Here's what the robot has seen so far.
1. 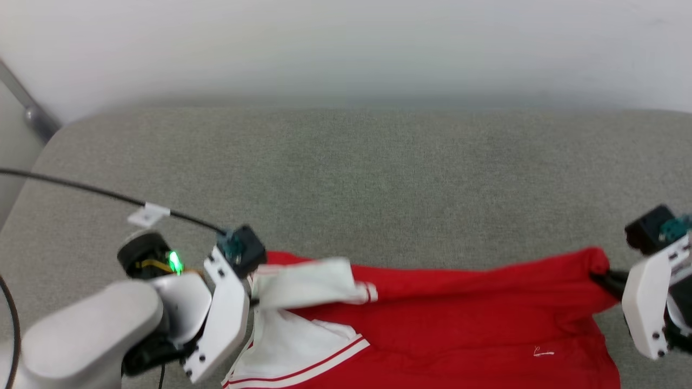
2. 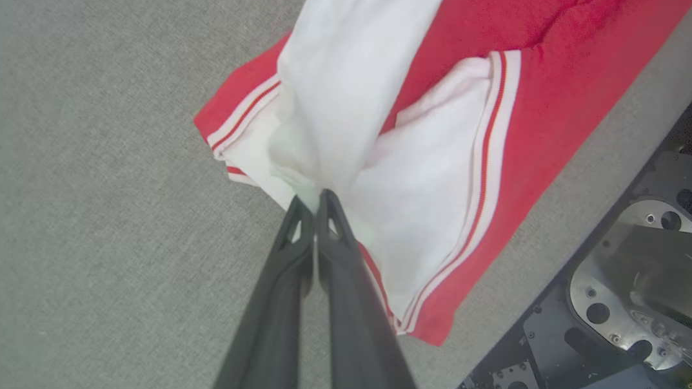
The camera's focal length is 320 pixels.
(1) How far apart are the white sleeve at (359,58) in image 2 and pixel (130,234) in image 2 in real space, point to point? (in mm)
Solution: 182
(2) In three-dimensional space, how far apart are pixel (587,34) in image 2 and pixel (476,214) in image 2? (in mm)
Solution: 125
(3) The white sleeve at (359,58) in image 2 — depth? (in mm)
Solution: 152
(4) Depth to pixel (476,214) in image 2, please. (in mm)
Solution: 185
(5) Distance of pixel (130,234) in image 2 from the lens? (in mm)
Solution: 201
